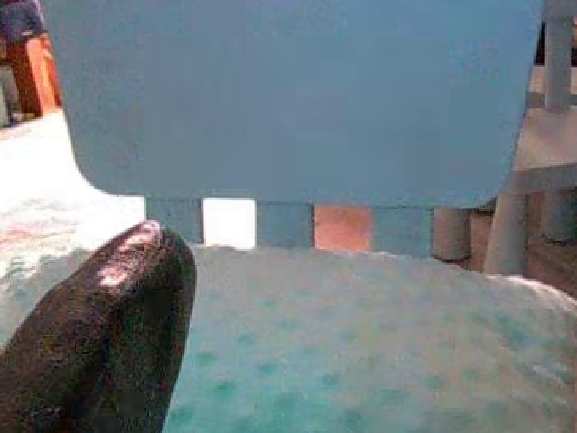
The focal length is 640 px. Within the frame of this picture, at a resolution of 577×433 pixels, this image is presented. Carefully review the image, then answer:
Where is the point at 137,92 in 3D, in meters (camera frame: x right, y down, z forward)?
(-0.117, -0.096, 0.513)

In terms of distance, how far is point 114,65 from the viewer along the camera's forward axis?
51.2cm

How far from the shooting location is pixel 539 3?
414mm

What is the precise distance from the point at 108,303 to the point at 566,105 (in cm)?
132.6

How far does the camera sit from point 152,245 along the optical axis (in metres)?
0.093

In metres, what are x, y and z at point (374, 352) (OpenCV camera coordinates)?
(0.041, 0.065, 0.302)

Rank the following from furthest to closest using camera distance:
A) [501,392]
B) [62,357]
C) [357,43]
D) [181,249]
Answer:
[357,43] > [501,392] > [181,249] > [62,357]

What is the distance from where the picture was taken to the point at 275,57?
1.560ft

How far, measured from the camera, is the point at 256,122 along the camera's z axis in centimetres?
49.3

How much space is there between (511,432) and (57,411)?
0.242m

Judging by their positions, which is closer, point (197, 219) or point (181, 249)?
point (181, 249)

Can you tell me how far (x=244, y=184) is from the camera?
0.510 metres

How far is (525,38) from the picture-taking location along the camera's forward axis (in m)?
0.422

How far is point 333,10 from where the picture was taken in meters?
0.455

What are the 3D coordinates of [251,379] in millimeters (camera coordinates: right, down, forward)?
(-16, 73, 290)

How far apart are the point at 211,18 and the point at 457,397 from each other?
13.04 inches

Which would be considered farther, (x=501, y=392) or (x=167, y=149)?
(x=167, y=149)

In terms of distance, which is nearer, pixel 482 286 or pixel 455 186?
pixel 482 286

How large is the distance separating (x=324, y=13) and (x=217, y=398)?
0.288 m

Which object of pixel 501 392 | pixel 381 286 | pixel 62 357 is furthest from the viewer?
pixel 381 286

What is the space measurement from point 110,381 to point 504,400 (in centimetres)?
24.6

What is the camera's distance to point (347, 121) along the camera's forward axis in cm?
47.3

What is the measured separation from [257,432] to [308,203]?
254 millimetres
